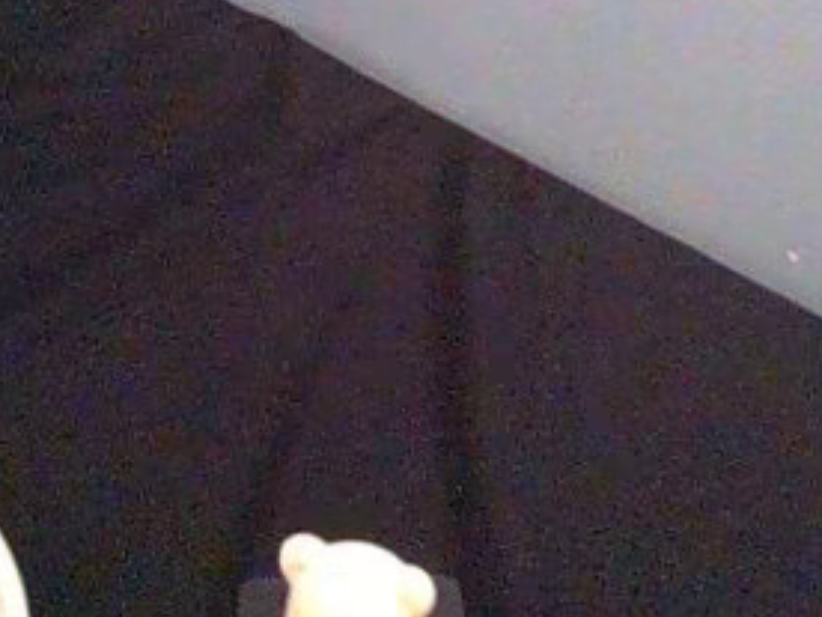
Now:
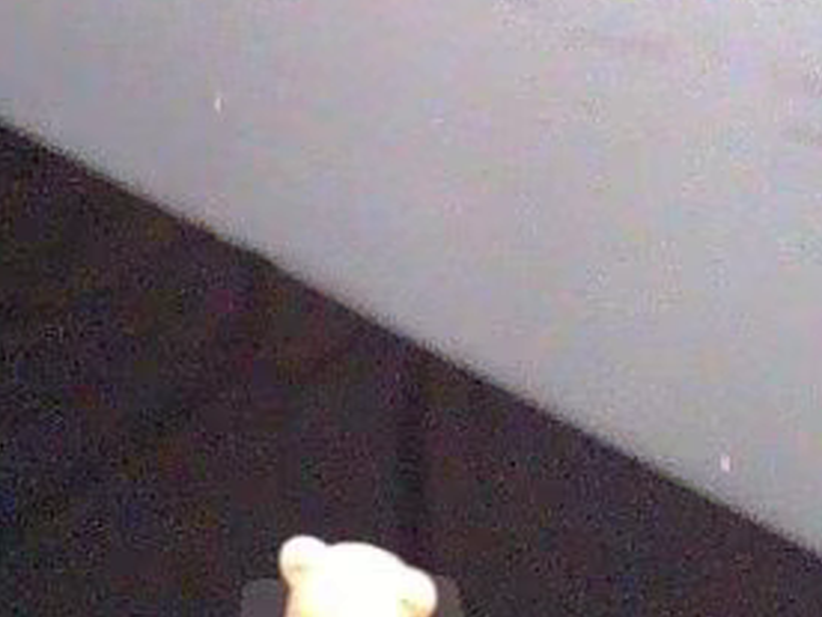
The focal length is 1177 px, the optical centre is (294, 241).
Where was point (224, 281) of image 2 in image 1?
[241, 51]
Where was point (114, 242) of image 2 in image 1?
[120, 8]
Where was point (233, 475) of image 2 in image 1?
[249, 254]
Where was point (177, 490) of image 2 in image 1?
[186, 269]
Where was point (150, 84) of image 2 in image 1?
out of view
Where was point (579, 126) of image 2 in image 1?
out of view
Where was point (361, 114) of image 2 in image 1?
out of view
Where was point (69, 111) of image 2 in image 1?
out of view
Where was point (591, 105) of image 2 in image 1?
out of view
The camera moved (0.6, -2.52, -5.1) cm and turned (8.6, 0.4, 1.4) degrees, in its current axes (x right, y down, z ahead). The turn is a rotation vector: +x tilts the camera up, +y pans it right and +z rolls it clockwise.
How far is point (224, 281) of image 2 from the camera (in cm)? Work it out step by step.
In image 1: (241, 51)
Lens distortion: small
Without the rotation = (241, 51) rotated by (-8.6, -0.4, -1.4) degrees = (231, 231)
Disparity in y = 231 - 281 = -50 px
Pixels from centre = 231 - 241 = -10 px
Depth = (focal length * move down - pixels from centre * move ahead) / disparity = (1177 * (-2.52) - (-10) * (-5.1)) / (-50) = (-2966.04 - 51) / (-50) = -3017.04 / (-50) = 60.3 cm
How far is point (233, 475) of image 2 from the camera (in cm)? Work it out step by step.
In image 1: (249, 254)
Lens distortion: small
Without the rotation = (249, 254) rotated by (-8.6, -0.4, -1.4) degrees = (243, 434)
Disparity in y = 434 - 475 = -41 px
Pixels from centre = 434 - 241 = 193 px
Depth = (focal length * move down - pixels from centre * move ahead) / disparity = (1177 * (-2.52) - 193 * (-5.1)) / (-41) = (-2966.04 - (-984.3)) / (-41) = -1981.74 / (-41) = 48.3 cm
